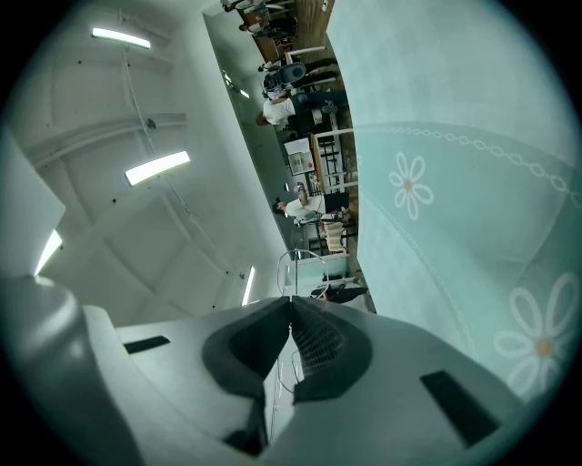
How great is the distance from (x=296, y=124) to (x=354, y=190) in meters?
1.737

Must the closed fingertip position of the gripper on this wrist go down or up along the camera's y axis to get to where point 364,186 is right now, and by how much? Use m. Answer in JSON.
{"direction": "up", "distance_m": 0.237}

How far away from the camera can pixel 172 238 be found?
2277mm

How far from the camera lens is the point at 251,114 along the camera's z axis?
4624mm

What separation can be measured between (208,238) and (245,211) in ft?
5.616

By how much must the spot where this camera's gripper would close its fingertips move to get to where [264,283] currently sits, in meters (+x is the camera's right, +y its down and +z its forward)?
(-0.871, 1.748, 4.393)

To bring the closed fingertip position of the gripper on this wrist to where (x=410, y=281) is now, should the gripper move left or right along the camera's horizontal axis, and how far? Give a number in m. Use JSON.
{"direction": "right", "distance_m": 0.322}

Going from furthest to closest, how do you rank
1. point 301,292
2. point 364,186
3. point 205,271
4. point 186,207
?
1. point 301,292
2. point 205,271
3. point 186,207
4. point 364,186

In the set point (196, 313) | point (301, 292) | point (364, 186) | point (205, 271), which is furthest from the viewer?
point (301, 292)

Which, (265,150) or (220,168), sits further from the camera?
(265,150)

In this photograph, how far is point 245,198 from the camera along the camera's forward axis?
3649mm

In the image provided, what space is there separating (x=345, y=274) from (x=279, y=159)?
6.133m

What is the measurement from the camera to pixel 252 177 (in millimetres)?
3284

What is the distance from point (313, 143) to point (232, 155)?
205.6 centimetres

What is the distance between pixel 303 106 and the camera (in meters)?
1.648

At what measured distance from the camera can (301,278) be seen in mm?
4761

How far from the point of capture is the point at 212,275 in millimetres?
3134

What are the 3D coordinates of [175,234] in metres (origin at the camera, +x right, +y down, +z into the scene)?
(-2.362, 0.069, 2.350)

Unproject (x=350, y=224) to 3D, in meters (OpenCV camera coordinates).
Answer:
(1.461, -0.161, 3.140)

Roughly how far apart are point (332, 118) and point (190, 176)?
11.059ft

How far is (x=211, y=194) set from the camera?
343.7 cm

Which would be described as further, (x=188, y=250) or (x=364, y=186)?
(x=188, y=250)

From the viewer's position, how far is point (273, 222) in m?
4.177

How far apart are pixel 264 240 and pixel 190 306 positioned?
9.518 feet

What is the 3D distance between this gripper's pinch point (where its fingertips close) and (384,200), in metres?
0.429

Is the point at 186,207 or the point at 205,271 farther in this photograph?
the point at 205,271

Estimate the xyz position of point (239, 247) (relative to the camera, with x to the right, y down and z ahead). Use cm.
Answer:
(-165.5, 53.1, 436.7)
